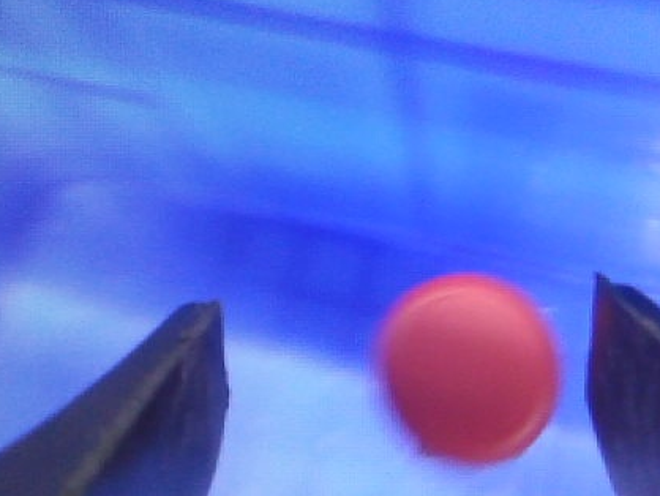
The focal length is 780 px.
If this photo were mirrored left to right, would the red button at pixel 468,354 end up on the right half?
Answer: no
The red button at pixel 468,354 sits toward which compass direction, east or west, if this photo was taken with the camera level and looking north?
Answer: east
